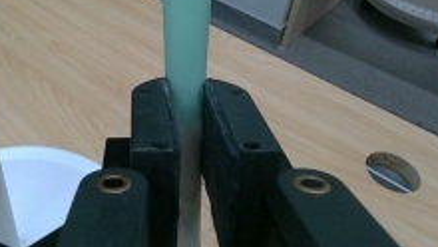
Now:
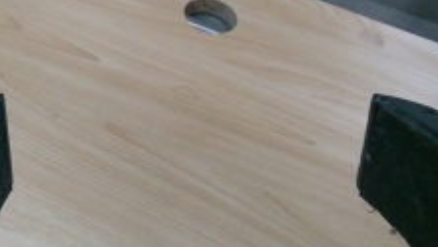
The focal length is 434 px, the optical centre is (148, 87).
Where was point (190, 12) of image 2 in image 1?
[369, 163]
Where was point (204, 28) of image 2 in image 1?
[385, 184]
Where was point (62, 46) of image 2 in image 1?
hidden
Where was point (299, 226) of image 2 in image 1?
out of view
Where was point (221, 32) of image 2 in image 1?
[404, 192]
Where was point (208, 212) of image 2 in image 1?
out of view
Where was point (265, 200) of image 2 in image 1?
out of view
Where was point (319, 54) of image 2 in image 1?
out of view
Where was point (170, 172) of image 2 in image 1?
out of view
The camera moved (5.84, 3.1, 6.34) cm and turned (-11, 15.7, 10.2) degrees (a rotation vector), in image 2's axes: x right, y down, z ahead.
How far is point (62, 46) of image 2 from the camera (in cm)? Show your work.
In image 1: hidden, so can't triangulate
Depth ≈ 35.1 cm
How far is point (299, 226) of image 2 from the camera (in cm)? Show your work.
In image 1: out of view, so can't triangulate
Depth ≈ 27.6 cm
